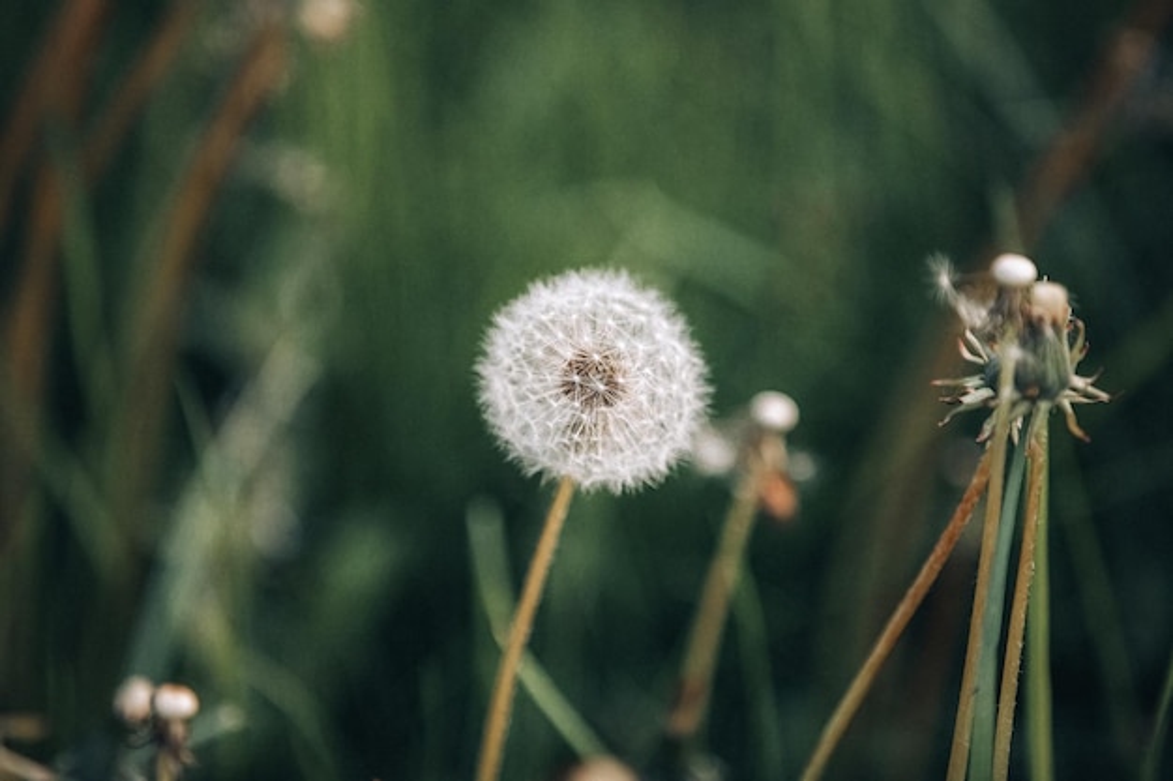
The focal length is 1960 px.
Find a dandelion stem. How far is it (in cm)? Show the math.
Pixel: (716, 607)
Opposite edges: (679, 738), (757, 454)
Span in the image = √((757 − 679)² + (738 − 454)²) = 295 px
Actual span ≈ 6.2 cm
Distance = focal length × actual span ÷ span in the image = 1960 × 6.2 ÷ 295 = 41.2 cm
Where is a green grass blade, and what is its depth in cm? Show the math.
Pixel: (501, 628)
Opposite edges: (469, 506), (581, 757)
Span in the image = √((581 − 469)² + (757 − 506)²) = 275 px
Actual span ≈ 6.4 cm
Distance = focal length × actual span ÷ span in the image = 1960 × 6.4 ÷ 275 = 45.6 cm
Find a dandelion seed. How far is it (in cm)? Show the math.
Pixel: (593, 381)
Opposite edges: (491, 326), (692, 435)
Span in the image = √((692 − 491)² + (435 − 326)²) = 229 px
Actual span ≈ 4.3 cm
Distance = focal length × actual span ÷ span in the image = 1960 × 4.3 ÷ 229 = 36.8 cm
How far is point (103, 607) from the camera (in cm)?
47.9
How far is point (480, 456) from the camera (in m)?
0.554
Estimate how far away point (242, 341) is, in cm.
57.4
